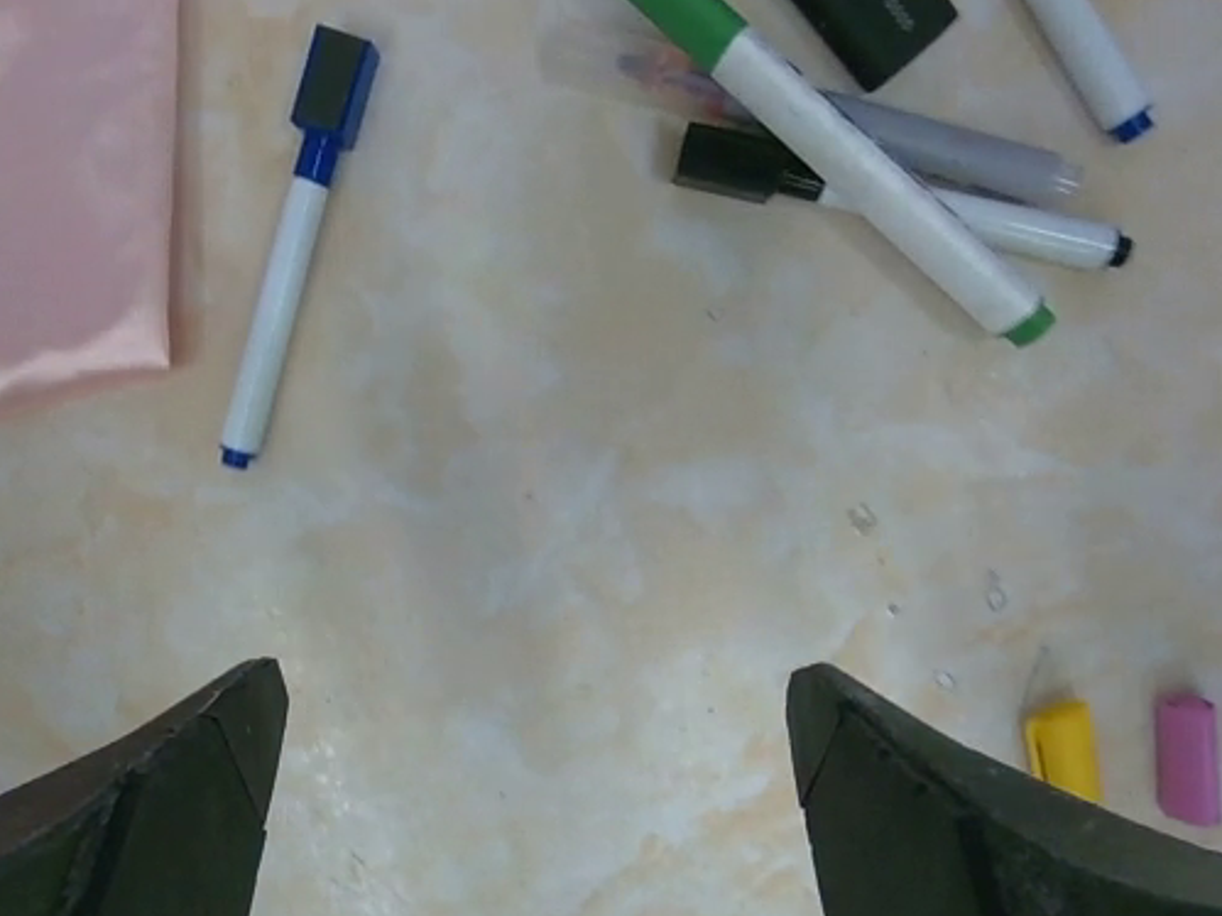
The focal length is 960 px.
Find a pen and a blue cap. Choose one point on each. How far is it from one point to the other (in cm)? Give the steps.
Pen: at (339, 69), depth ≈ 21.4 cm
Blue cap: at (1127, 131), depth ≈ 20.9 cm
Gap across the image ≈ 17.6 cm
Depth gap = 21.4 - 20.9 = 0.5 cm
Total distance = √(gap across the image² + depth gap²) = √(17.6² + 0.5²) = 17.6 cm
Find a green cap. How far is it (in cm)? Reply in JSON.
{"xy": [686, 13], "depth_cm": 19.8}
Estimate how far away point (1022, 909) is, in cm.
7.7
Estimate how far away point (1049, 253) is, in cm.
21.4
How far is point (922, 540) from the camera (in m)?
0.236
